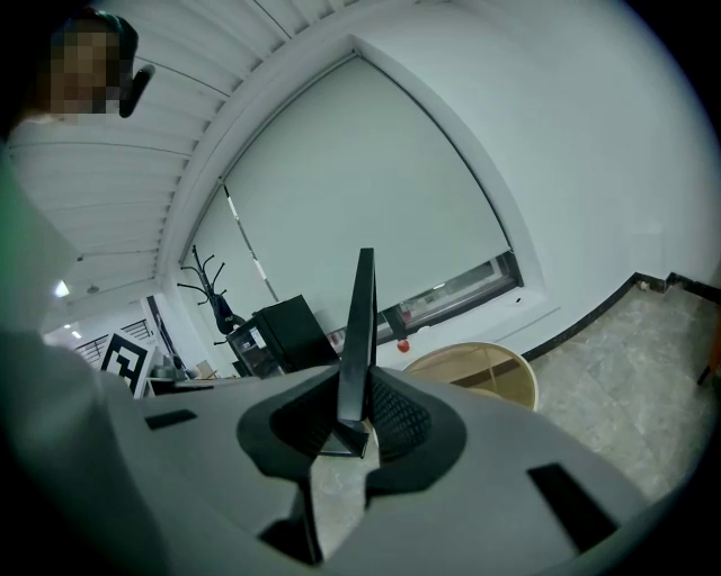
[INFO] line length the surface at (341, 141) to the surface at (301, 307): 3.8 feet
[INFO] depth reading for the surface at (301, 307): 3.3 feet
[INFO] the surface at (441, 287) depth estimate: 4.1 feet
[INFO] point-to-point distance the surface at (483, 288)–the surface at (267, 221): 5.9 feet
[INFO] 3D distance between the surface at (441, 287) and the surface at (407, 303): 1.0 feet
